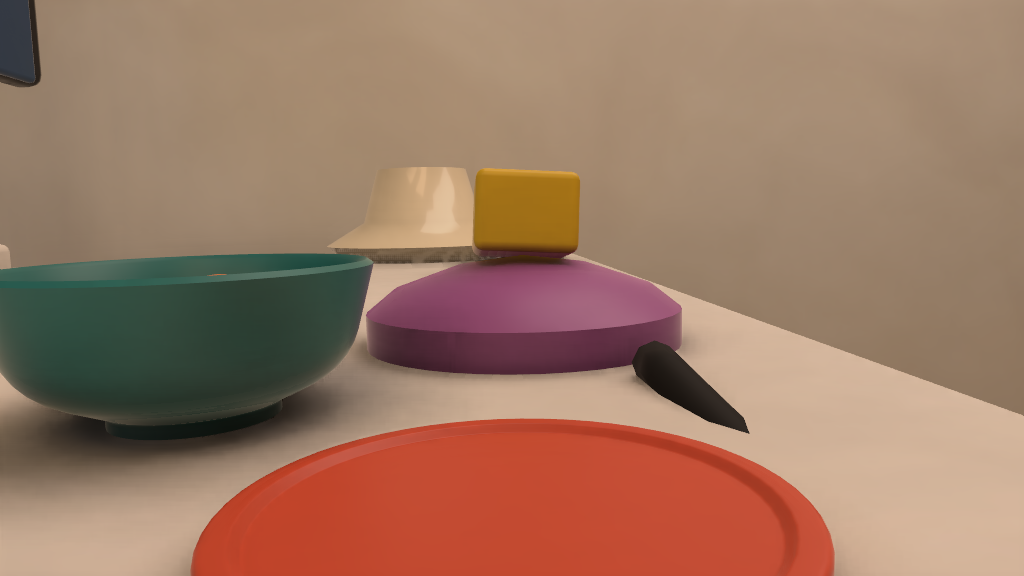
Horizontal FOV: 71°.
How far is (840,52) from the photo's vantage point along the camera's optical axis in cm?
116.0

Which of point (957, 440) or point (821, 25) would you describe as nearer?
point (957, 440)

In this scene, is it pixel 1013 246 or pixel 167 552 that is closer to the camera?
pixel 167 552

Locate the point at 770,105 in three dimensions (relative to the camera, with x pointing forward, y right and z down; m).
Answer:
(1.161, 0.415, -0.293)

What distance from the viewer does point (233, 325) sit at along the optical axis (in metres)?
0.176

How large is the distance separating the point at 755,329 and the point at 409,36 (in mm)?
903

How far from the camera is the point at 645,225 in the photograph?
116.7 centimetres

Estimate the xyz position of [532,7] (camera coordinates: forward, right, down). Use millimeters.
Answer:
(1119, 32, -434)

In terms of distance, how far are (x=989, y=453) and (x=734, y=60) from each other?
108.3 centimetres

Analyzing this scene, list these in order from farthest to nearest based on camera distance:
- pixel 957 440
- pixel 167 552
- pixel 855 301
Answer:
pixel 855 301 > pixel 957 440 > pixel 167 552

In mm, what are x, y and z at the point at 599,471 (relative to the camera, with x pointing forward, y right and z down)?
(146, 18, 37)

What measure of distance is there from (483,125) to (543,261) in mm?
850

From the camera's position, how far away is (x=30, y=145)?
1089 millimetres

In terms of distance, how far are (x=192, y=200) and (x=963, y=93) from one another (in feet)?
4.084

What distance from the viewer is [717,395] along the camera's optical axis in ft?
0.718

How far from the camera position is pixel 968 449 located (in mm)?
175

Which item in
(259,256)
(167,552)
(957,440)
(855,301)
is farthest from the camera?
(855,301)

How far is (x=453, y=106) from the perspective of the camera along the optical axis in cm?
112.6

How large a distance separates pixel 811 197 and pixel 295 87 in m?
0.839

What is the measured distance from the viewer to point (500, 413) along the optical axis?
0.216 m

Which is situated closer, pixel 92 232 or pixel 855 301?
pixel 92 232

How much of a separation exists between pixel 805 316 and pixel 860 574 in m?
1.166

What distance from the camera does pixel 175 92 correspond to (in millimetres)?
1096
